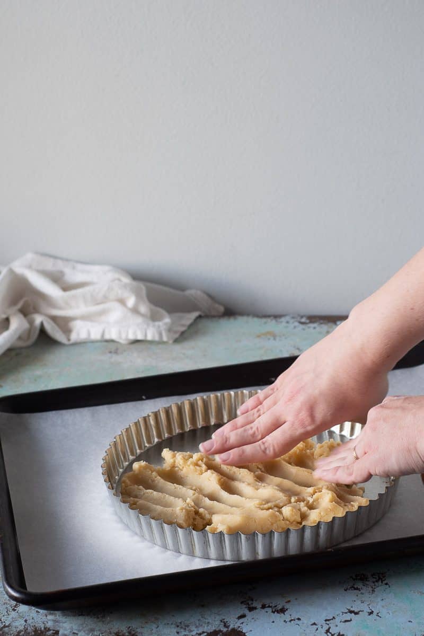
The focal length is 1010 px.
In real life, the shortbread dough @ (239,491) is about 19.7 centimetres long.
